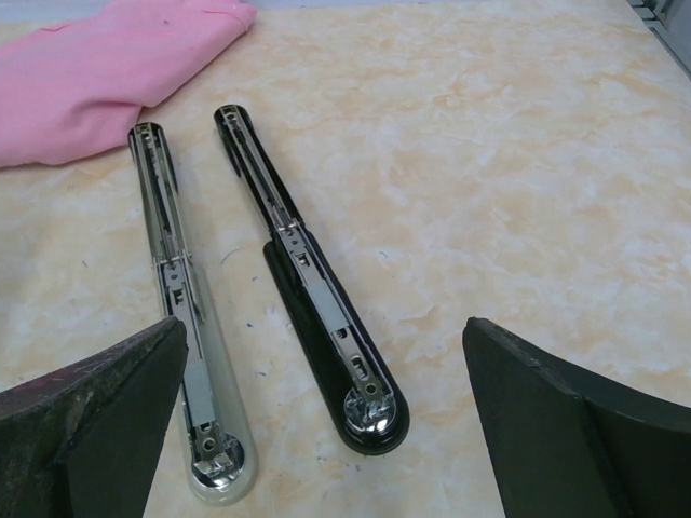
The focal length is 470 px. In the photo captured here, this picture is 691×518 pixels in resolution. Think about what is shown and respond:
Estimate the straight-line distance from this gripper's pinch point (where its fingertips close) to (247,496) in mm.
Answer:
146

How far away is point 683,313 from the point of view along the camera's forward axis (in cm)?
30.0

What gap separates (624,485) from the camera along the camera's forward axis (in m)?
0.069

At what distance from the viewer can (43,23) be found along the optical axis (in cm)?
52.8

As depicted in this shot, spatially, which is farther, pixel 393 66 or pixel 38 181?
pixel 393 66

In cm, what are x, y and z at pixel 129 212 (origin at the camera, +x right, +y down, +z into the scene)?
(-16.6, -3.6, 35.4)

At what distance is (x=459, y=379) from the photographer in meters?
0.277

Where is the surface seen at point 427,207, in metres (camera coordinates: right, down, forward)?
(0.061, -0.039, 0.353)

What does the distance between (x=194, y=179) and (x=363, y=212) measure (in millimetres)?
138

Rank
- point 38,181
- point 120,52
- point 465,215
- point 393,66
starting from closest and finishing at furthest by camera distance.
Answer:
point 465,215, point 38,181, point 120,52, point 393,66

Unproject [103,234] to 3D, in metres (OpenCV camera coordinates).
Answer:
(-0.179, -0.018, 0.341)

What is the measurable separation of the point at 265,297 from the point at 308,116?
188 millimetres

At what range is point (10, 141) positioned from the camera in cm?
35.9

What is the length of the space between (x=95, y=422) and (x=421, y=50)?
472mm

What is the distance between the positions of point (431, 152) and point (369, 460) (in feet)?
0.810

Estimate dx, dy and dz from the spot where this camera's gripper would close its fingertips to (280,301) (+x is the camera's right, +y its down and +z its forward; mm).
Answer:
(-38, 7, 160)

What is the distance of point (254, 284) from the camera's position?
0.316m

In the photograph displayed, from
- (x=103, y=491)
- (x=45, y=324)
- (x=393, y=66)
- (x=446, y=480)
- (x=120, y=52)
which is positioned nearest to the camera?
(x=103, y=491)

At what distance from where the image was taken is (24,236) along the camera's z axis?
341 mm

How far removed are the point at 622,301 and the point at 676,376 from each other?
0.053 metres

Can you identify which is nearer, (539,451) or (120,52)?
(539,451)

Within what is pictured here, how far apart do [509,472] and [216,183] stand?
0.314 m

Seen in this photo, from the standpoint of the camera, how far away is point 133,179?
0.374 meters

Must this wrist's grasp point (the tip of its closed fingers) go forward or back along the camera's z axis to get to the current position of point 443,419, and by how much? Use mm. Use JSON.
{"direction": "forward", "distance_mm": 115}

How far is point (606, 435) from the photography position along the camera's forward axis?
2.90 inches

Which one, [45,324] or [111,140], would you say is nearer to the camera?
[45,324]

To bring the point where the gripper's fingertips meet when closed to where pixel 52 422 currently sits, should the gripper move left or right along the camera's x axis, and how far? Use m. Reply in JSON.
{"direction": "left", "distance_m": 0.044}
